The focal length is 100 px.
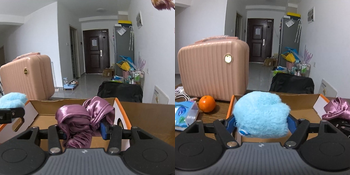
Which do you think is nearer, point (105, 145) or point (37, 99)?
point (105, 145)

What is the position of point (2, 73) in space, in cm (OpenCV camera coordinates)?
(-45.6, -9.3, 39.1)

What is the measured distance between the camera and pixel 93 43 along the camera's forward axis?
432.0cm

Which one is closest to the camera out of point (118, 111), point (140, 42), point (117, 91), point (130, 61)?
point (118, 111)

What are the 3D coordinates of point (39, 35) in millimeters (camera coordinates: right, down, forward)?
(-1387, -1586, 2442)

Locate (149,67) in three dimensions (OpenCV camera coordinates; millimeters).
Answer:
(996, -340, 1362)

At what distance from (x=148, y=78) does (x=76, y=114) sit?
169.9 centimetres

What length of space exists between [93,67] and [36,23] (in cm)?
321.2

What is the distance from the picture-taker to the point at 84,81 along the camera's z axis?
3.665 metres

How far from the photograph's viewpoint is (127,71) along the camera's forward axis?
226.6 cm

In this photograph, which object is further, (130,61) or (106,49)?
(106,49)

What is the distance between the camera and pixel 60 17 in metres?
2.338

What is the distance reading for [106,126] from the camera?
9.9cm

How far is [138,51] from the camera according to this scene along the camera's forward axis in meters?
1.966

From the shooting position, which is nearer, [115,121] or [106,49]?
[115,121]

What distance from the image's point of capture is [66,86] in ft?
9.420

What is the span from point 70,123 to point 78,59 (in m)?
3.890

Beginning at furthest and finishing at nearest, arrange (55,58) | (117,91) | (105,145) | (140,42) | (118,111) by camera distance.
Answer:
(55,58) → (140,42) → (117,91) → (118,111) → (105,145)

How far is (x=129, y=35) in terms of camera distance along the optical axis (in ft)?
7.673

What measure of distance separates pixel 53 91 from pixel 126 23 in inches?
115.66

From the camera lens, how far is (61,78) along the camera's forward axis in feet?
9.066

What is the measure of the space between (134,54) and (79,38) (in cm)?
254.9

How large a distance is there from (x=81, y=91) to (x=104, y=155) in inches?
108.84
